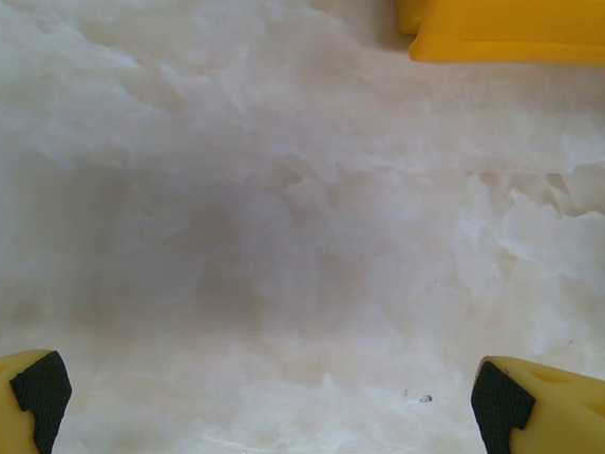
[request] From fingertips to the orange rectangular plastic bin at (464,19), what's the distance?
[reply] around 144 mm
